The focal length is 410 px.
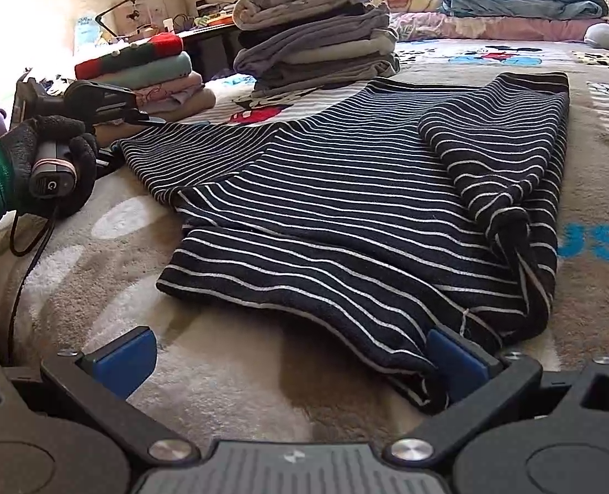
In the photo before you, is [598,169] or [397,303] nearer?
[397,303]

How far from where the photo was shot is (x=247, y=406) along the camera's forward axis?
0.14m

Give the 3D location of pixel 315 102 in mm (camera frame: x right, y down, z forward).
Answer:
(15, -184, 504)

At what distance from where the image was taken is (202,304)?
194 millimetres

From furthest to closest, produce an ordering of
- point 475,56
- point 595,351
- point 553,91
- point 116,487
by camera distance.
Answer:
point 475,56
point 553,91
point 595,351
point 116,487

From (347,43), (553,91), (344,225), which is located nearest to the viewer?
(344,225)

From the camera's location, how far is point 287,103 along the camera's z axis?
542mm

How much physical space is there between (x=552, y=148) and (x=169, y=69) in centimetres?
60.0

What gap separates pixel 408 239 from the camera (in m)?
0.19

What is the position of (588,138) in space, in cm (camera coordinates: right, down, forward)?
(23.8, -8.8, 27.5)

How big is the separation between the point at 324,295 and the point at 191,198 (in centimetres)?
14.2

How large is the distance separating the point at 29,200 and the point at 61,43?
1.83m

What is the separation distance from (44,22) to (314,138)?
193.8 cm

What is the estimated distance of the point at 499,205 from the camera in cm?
16.9

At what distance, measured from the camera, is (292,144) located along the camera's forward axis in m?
0.33

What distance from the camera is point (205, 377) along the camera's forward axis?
0.510 feet

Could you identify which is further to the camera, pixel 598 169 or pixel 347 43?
pixel 347 43

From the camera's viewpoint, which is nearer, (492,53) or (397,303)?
(397,303)

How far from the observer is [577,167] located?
23.2 cm

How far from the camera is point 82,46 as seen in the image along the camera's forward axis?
1583 millimetres

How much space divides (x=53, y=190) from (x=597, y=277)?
1.256ft

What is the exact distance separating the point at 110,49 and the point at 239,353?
5.876ft

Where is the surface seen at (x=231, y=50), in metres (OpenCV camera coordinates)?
(-0.419, -1.136, 2.163)
